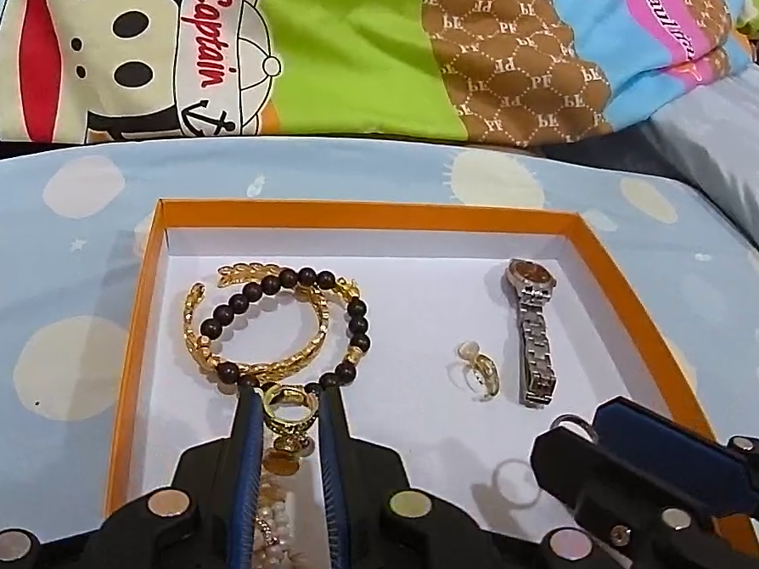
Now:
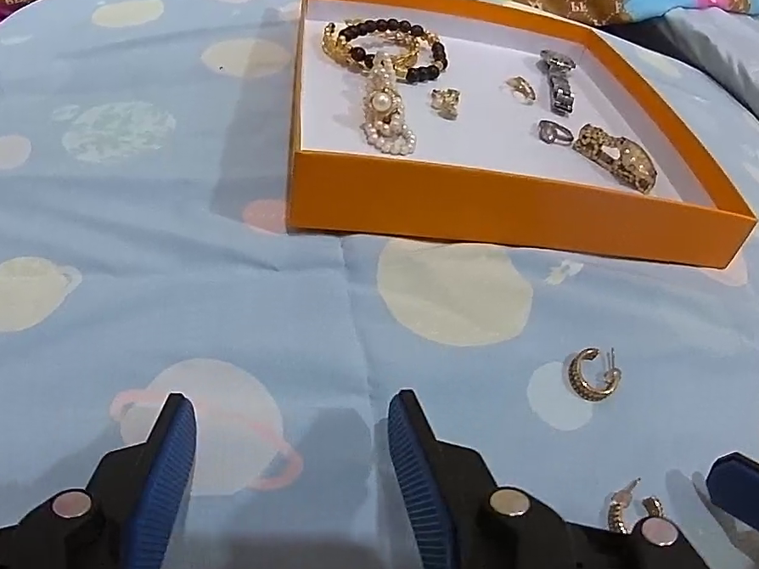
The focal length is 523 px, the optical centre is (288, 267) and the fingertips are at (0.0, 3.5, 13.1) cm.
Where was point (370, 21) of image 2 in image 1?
[253, 277]
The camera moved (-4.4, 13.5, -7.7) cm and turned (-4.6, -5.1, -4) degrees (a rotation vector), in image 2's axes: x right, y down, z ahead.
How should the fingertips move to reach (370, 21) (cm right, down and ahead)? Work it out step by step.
Match in image 1: (253, 277)
Lens distortion: too large to triangulate
Estimated depth ≈ 28.1 cm
Right of the camera ≈ 4.9 cm
Down from the camera ≈ -14.5 cm
From the fingertips = (right, down, depth) − fingertips = (4.9, -14.5, 28.1) − (0.0, 3.5, 13.1) = (4.9, -18.0, 15.0) cm
If I closed now, would that point be between the fingertips? no
